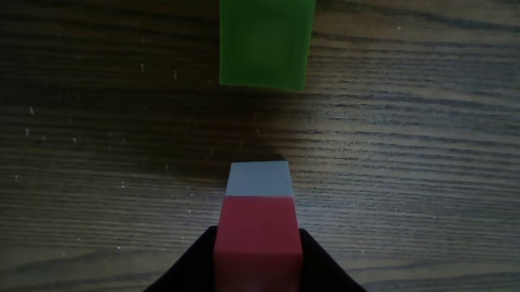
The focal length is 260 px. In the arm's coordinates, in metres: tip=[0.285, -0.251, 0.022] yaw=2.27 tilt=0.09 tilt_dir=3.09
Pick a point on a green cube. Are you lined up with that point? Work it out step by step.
Green cube: pixel (264, 40)
Spot straight below the gripper: (254, 243)
Gap right in the image ≈ 0.003 m
Gap up in the image ≈ 0.069 m
Image right, in the arm's axes = (cos(yaw), sin(yaw)) = (cos(2.27), sin(2.27)) = (-0.644, 0.765)
Image up, in the arm's axes = (-sin(yaw), cos(yaw)) = (-0.765, -0.644)
Move = gap right · image right + gap up · image up = 0.003 · (-0.644, 0.765) + 0.069 · (-0.765, -0.644) = (-0.055, -0.042) m
Target = tip + move = (0.285, -0.251) + (-0.055, -0.042) = (0.230, -0.293) m
Length of the move = √((-0.055)² + (-0.042)²) = 0.069 m
Lined up (within 0.02 m)? 0.069 ≥ 0.02, so no
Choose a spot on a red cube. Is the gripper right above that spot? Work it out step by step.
Red cube: pixel (257, 231)
Spot straight below the gripper: (254, 243)
Gap right in the image ≈ 0.002 m
Gap up in the image ≈ 0.014 m
Image right, in the arm's axes = (cos(yaw), sin(yaw)) = (cos(2.27), sin(2.27)) = (-0.644, 0.765)
Image up, in the arm's axes = (-sin(yaw), cos(yaw)) = (-0.765, -0.644)
Move = gap right · image right + gap up · image up = 0.002 · (-0.644, 0.765) + 0.014 · (-0.765, -0.644) = (-0.012, -0.007) m
Target = tip + move = (0.285, -0.251) + (-0.012, -0.007) = (0.273, -0.258) m
Length of the move = √((-0.012)² + (-0.007)²) = 0.014 m
Lined up (within 0.02 m)? 0.014 < 0.02, so yes
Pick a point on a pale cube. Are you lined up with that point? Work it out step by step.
Pale cube: pixel (258, 178)
Spot straight below the gripper: (254, 243)
Gap right in the image ≈ 0.002 m
Gap up in the image ≈ 0.017 m
Image right, in the arm's axes = (cos(yaw), sin(yaw)) = (cos(2.27), sin(2.27)) = (-0.644, 0.765)
Image up, in the arm's axes = (-sin(yaw), cos(yaw)) = (-0.765, -0.644)
Move = gap right · image right + gap up · image up = 0.002 · (-0.644, 0.765) + 0.017 · (-0.765, -0.644) = (-0.014, -0.009) m
Target = tip + move = (0.285, -0.251) + (-0.014, -0.009) = (0.271, -0.260) m
Length of the move = √((-0.014)² + (-0.009)²) = 0.017 m
Lined up (within 0.02 m)? 0.017 < 0.02, so yes
